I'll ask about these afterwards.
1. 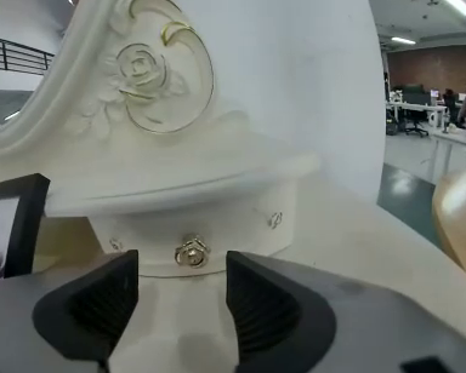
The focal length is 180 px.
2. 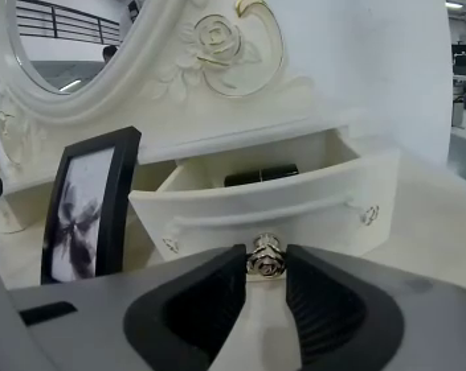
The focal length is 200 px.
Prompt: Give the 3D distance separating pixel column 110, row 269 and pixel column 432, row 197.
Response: 29.1 cm.

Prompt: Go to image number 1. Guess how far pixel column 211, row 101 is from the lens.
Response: 20.1 cm.

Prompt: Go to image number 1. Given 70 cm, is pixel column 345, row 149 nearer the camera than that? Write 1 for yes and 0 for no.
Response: 1

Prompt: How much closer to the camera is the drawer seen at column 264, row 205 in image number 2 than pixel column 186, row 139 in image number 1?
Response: 9.6 cm.

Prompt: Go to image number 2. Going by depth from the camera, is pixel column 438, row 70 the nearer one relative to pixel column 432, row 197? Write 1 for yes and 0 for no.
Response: 0

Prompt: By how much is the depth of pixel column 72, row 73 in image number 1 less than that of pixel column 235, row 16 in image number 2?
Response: 6.2 cm.

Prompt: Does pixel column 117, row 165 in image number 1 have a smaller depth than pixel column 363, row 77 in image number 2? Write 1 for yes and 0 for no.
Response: 1

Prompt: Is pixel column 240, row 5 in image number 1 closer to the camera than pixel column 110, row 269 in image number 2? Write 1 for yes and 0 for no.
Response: 0

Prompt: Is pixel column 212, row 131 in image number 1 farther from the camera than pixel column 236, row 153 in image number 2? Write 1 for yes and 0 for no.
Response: 1

